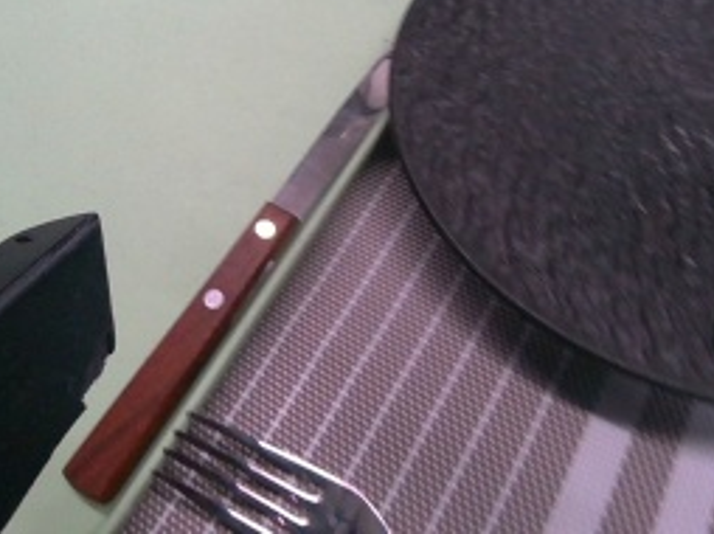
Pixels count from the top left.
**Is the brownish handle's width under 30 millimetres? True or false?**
True

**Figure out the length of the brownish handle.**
About 98 millimetres

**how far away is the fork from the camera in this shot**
About 167 millimetres

